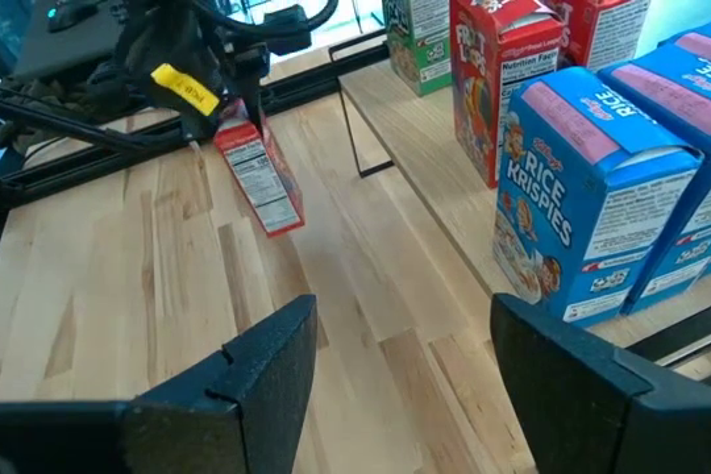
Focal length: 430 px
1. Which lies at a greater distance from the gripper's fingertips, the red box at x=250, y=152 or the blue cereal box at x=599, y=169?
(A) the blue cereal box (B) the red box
(B)
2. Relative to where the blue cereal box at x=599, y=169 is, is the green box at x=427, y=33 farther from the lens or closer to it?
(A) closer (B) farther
(B)
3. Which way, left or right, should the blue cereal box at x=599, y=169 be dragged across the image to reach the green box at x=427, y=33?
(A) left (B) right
(A)
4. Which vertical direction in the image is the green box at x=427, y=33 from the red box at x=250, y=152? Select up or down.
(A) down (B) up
(B)
